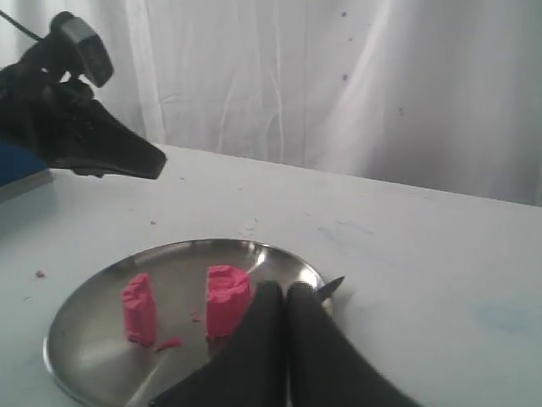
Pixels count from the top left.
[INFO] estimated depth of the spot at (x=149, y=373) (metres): 0.409
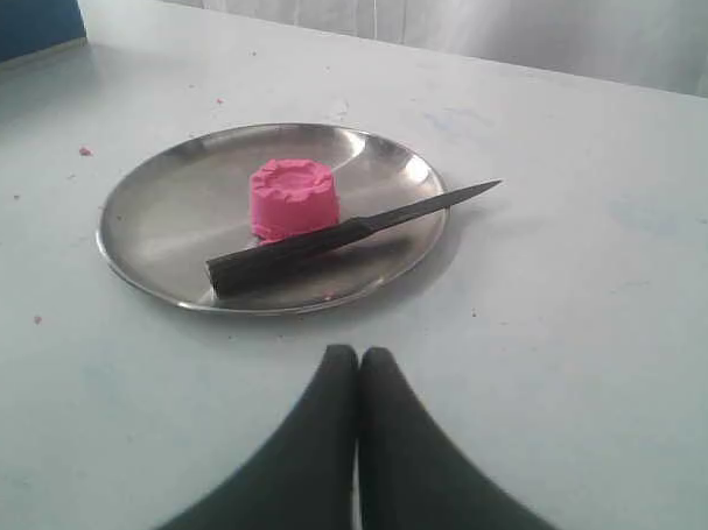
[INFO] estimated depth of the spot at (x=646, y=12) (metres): 0.686
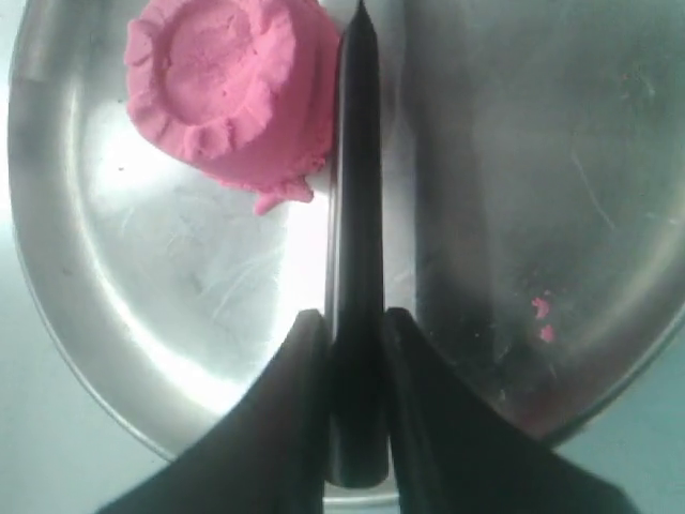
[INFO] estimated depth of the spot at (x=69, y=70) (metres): 0.214
